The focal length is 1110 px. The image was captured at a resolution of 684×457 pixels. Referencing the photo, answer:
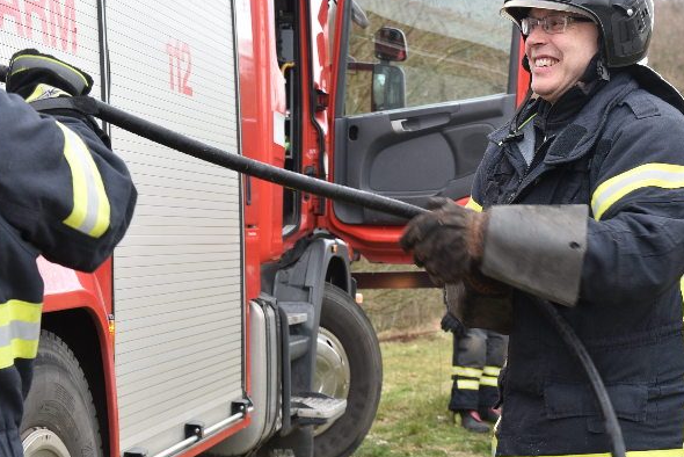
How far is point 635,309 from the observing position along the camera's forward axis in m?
2.30

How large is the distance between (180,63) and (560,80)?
1.74m

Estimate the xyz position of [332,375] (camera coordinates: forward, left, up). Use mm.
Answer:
(6076, 54, -801)

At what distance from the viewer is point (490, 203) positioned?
2.61 meters

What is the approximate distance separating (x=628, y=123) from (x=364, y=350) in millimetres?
3965

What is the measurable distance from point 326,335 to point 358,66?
166 centimetres

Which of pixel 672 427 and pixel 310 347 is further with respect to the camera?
pixel 310 347

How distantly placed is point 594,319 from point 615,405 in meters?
0.18

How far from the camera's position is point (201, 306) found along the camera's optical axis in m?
4.00

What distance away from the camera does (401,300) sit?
12.6 meters

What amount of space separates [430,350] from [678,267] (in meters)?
9.99

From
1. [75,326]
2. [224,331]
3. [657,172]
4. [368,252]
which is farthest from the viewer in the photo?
[368,252]

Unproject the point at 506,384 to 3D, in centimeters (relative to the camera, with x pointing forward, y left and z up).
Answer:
(250, -37, -35)

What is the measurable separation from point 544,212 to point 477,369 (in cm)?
526

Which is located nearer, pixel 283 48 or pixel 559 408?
pixel 559 408

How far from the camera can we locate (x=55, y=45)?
293 centimetres

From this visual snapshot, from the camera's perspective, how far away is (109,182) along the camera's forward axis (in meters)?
1.93

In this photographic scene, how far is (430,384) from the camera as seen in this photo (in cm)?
934

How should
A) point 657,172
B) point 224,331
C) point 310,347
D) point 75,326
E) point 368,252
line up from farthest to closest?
1. point 368,252
2. point 310,347
3. point 224,331
4. point 75,326
5. point 657,172

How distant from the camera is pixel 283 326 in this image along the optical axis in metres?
4.88

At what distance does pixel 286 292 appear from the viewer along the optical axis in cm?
565

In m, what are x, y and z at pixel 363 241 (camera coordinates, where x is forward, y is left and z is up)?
(6.67, -0.13, -0.08)

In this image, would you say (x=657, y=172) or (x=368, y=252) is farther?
(x=368, y=252)
